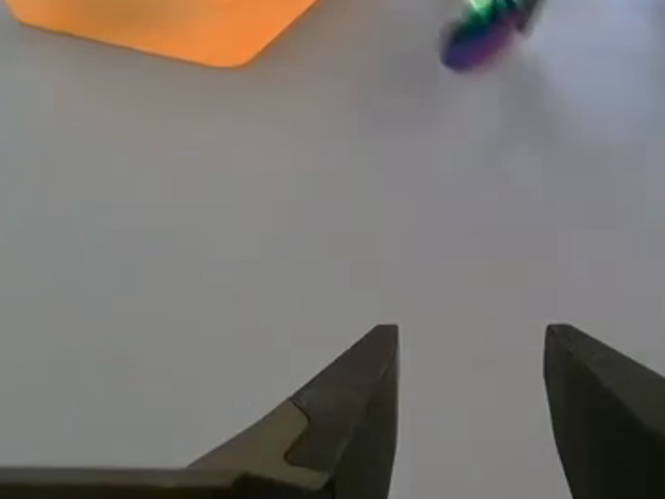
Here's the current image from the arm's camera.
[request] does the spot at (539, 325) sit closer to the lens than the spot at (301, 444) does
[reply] no
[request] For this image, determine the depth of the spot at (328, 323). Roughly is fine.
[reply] 235 millimetres, roughly.
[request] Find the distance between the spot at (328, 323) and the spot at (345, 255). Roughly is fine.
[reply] About 36 millimetres apart.
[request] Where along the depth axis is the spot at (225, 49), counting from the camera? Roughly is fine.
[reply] 348 millimetres, roughly.
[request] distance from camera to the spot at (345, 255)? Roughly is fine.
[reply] The camera is 259 millimetres from the spot at (345, 255).
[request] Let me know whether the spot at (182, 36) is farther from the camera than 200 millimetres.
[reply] yes
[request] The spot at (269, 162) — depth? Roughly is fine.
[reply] 305 millimetres or so.
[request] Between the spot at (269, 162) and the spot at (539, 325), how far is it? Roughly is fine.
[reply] Just about 154 millimetres.
